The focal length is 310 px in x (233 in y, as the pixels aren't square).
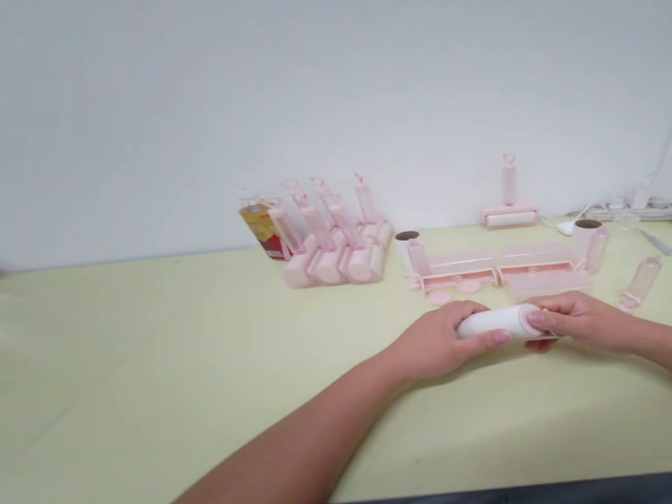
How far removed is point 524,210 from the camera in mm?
593

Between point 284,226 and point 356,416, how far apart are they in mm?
420

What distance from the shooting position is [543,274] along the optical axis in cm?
41.5

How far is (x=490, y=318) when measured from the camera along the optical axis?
29.9 cm

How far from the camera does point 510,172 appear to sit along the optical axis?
1.826ft

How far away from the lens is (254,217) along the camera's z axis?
70.7 centimetres

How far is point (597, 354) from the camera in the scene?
10.12 inches

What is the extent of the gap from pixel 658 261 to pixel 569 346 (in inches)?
6.82

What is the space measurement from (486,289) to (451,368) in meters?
0.220

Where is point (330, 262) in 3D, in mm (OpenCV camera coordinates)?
(-7, 24, 579)

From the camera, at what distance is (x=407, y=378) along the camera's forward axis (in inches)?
10.88

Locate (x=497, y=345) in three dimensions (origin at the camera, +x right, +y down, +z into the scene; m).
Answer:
(0.140, 0.114, 0.249)

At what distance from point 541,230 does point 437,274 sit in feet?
0.897

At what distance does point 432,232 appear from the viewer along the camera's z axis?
67.9 centimetres

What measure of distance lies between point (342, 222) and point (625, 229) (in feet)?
1.739

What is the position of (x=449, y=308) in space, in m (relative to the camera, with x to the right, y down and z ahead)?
(0.114, 0.079, 0.312)

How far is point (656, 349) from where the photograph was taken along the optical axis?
184mm
